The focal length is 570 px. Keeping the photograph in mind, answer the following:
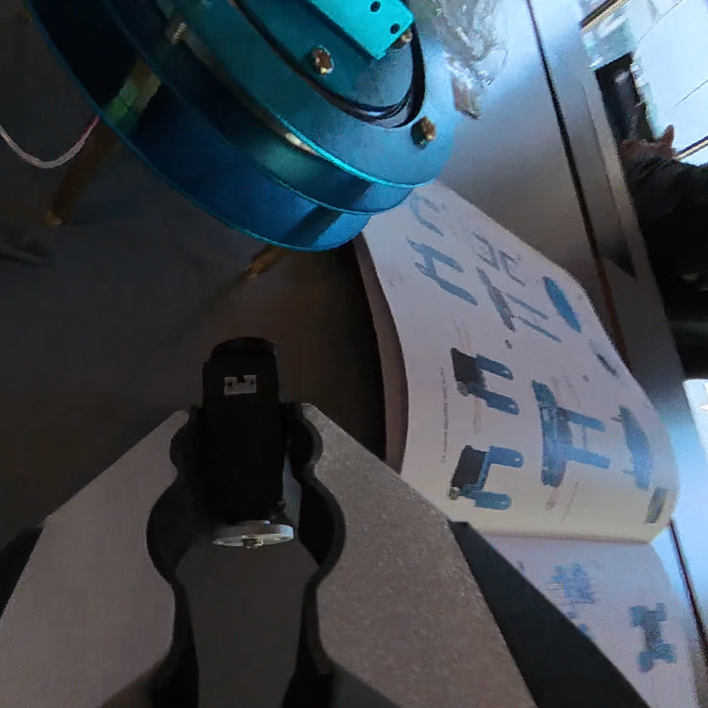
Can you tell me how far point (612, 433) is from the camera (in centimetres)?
35.0

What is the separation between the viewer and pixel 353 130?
138mm

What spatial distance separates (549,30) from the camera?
2.361 feet

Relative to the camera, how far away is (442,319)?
0.261 meters

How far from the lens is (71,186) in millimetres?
142

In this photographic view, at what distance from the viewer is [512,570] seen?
86 millimetres

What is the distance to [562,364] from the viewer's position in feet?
1.142
